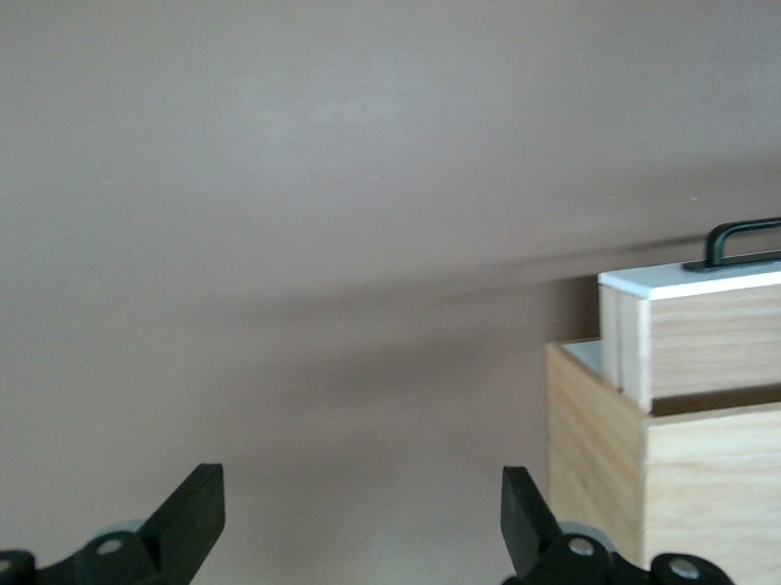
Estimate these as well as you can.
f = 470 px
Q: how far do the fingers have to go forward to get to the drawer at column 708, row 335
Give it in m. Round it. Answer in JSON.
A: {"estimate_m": 0.22}
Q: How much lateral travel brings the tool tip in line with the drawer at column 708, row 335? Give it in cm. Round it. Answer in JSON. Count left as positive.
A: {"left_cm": -26}
